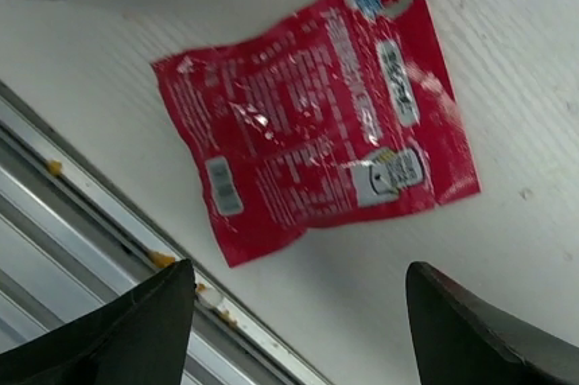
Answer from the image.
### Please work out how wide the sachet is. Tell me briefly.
10.0 centimeters

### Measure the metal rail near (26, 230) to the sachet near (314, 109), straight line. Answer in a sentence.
I'd say 13.3 centimeters.

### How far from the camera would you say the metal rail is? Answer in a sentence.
It's about 22.2 centimeters away.

